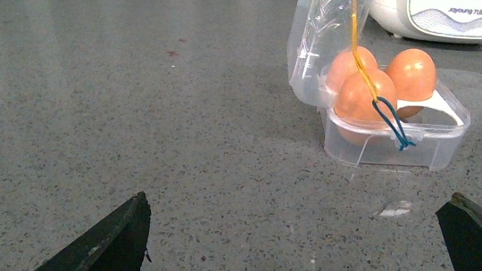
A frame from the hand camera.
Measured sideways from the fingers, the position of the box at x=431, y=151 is 108 mm right.
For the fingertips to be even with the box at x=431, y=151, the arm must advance 128 mm.
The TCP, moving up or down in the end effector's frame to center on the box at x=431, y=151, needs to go 66 mm down.
